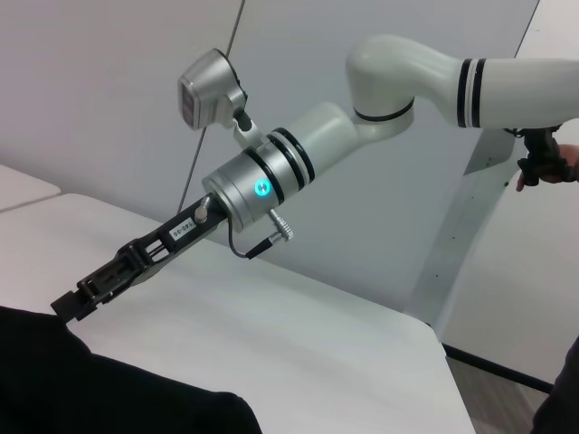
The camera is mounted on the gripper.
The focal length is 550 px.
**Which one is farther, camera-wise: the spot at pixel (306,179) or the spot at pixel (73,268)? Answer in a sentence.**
It would be the spot at pixel (73,268).

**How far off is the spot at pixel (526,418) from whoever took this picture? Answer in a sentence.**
The depth is 2326mm.

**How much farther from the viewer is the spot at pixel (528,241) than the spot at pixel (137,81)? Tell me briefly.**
1556mm.

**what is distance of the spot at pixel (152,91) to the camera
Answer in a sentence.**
That's 813mm.

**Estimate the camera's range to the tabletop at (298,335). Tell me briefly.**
Estimated at 620mm.

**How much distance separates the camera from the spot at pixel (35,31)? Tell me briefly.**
808mm.

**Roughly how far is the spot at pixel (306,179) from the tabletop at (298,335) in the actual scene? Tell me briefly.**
approx 206mm

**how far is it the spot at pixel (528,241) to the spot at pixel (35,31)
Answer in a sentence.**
That's roughly 2130mm.

